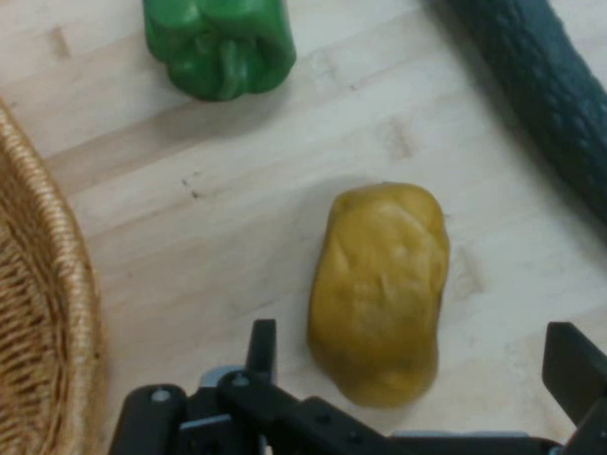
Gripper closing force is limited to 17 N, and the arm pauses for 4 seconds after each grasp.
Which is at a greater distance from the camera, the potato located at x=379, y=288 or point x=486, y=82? point x=486, y=82
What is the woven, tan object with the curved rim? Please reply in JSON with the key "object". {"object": "wicker basket"}
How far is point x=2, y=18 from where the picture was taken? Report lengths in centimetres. 32.5
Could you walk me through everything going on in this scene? A lumpy yellow-brown potato, probably a toy, rests on a pale wooden surface, with a green bell pepper and a dark green cucumber-like vegetable partly in view above it. The edge of a woven basket shows on the left. Black gripper parts reach in along the bottom of the view.
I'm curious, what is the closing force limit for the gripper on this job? The gripper's closing force is limited to 17 N.
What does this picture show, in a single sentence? A robot gripper is positioned over a light wooden surface holding a few vegetables, with a wicker basket off to one side.
